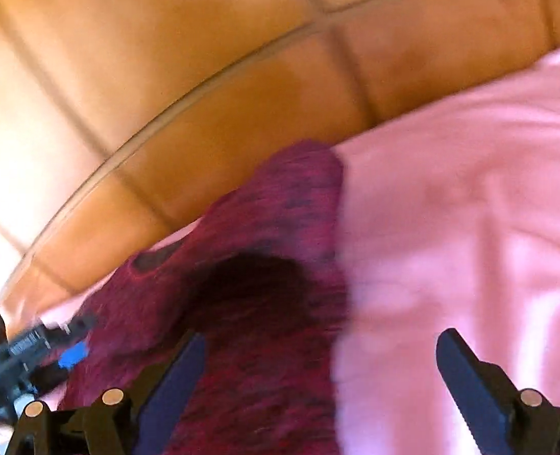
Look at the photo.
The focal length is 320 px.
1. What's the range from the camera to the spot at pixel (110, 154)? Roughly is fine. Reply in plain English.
The distance between the camera and the spot at pixel (110, 154) comes out to 47 centimetres.
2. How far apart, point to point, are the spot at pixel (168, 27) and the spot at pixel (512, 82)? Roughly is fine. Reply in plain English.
The direct distance between the spot at pixel (168, 27) and the spot at pixel (512, 82) works out to 50 centimetres.
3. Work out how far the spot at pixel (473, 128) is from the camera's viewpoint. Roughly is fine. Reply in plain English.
The z-distance from the camera to the spot at pixel (473, 128) is 29 centimetres.
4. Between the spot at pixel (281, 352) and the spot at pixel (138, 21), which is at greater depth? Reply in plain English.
Seen from the camera, of the spot at pixel (281, 352) and the spot at pixel (138, 21) the further one is the spot at pixel (138, 21).
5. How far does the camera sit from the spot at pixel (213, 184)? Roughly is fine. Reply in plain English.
The distance between the lens and the spot at pixel (213, 184) is 50 centimetres.
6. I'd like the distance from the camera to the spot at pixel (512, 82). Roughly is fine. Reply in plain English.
The camera depth at the spot at pixel (512, 82) is 33 centimetres.
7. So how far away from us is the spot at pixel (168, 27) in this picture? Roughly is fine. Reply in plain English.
The spot at pixel (168, 27) is at a depth of 36 centimetres.
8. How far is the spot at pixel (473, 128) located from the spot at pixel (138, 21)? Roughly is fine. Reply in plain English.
The distance of the spot at pixel (473, 128) from the spot at pixel (138, 21) is about 46 centimetres.
